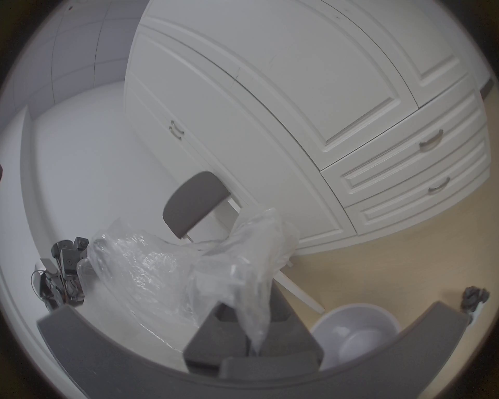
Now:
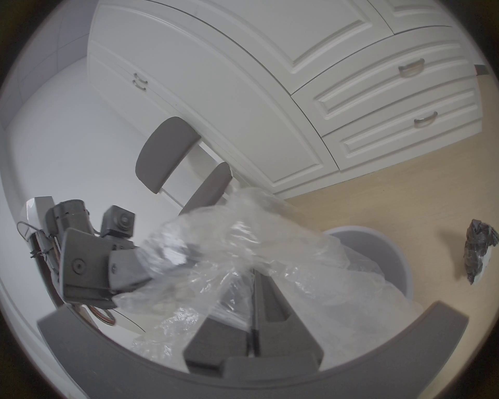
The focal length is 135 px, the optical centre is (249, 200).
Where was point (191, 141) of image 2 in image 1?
[221, 197]
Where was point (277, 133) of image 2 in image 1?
[303, 201]
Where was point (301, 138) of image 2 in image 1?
[325, 207]
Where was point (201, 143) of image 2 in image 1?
[230, 200]
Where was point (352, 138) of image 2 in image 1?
[371, 208]
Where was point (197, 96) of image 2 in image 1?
[231, 158]
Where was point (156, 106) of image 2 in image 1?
[189, 156]
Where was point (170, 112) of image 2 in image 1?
[203, 166]
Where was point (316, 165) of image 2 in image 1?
[337, 230]
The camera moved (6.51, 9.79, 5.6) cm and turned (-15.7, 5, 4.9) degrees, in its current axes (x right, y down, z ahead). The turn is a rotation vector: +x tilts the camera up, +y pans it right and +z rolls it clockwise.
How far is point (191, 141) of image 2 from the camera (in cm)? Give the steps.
In image 1: (221, 197)
Lens distortion: too large to triangulate
Depth by eye ≈ 56.7 cm
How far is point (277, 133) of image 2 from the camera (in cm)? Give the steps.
In image 1: (303, 201)
Lens distortion: too large to triangulate
Depth by eye ≈ 48.6 cm
